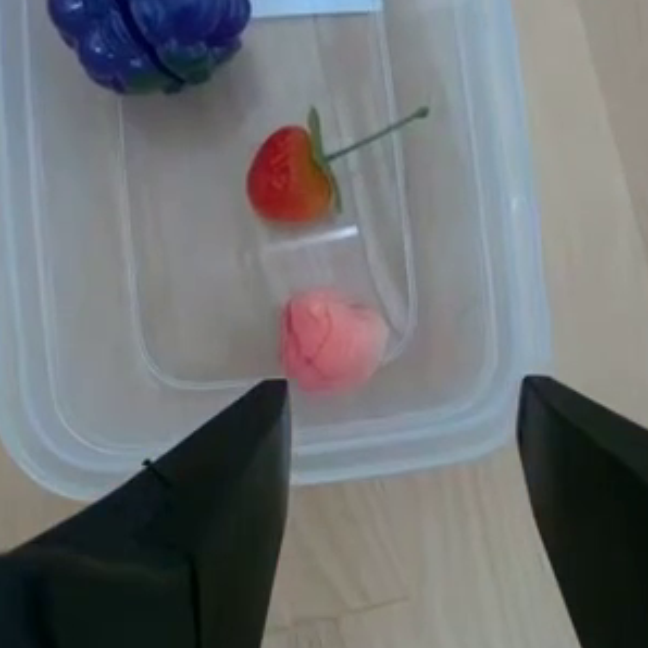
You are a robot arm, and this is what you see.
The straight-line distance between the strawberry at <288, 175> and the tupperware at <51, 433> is 98mm.
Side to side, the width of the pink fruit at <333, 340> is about 27mm.
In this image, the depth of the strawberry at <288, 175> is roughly 187mm.
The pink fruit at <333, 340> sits 180mm from the camera.
